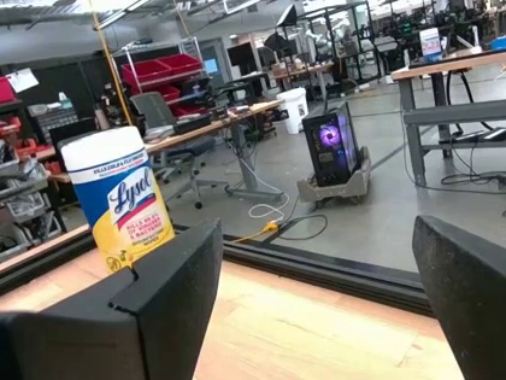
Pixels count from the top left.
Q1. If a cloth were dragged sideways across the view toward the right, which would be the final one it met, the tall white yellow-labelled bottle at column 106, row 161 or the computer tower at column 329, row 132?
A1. the computer tower

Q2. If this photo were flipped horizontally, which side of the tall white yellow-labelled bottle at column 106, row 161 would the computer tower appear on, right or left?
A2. left

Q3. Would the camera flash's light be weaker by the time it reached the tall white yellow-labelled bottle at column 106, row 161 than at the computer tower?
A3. no

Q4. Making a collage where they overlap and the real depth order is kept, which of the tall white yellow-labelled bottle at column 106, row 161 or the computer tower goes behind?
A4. the computer tower

